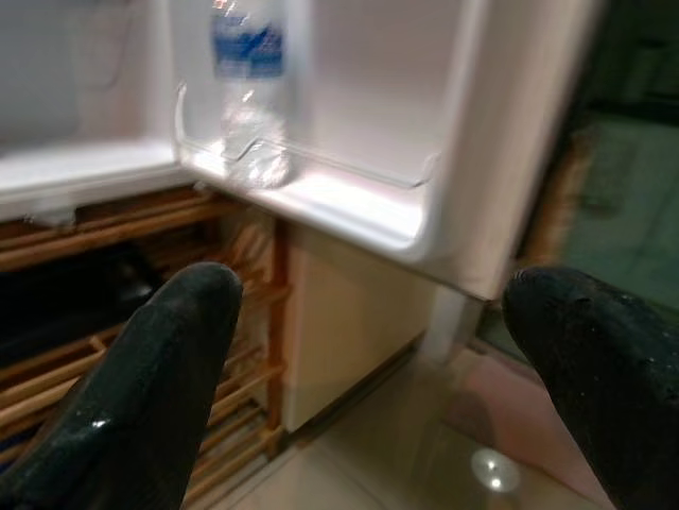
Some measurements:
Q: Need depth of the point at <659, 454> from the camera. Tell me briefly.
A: About 61 mm from the camera.
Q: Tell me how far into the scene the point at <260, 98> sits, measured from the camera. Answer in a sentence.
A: I'd say 362 mm.
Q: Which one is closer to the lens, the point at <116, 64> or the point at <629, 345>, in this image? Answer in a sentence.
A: I'd say the point at <629, 345>.
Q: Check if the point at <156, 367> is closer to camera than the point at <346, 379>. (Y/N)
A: Y
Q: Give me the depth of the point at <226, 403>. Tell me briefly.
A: Roughly 852 mm from the viewpoint.
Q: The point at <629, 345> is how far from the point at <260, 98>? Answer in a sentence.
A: They're about 348 mm apart.
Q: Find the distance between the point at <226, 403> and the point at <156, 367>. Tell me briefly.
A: ~863 mm
